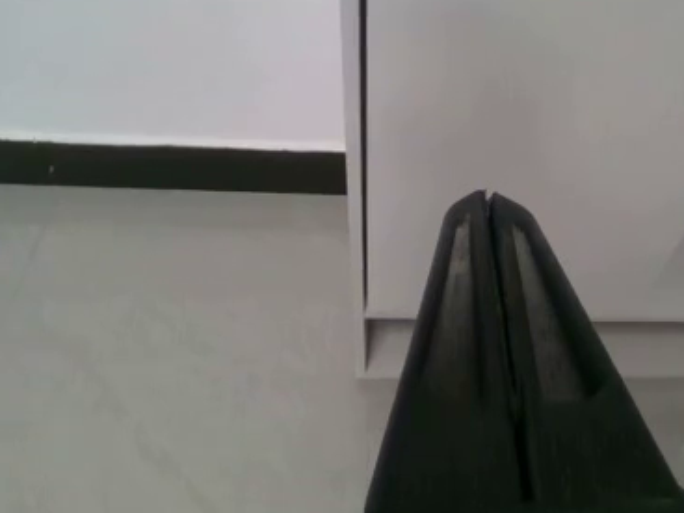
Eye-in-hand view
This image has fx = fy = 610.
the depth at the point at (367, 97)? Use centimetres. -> ~28.7 cm
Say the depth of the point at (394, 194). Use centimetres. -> ~33.9 cm
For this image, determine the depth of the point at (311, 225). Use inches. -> ~24.9 in
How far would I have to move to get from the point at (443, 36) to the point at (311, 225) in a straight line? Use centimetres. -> ~38.7 cm
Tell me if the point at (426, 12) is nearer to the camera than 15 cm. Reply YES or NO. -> NO
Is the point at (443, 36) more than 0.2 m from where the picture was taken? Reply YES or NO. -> YES
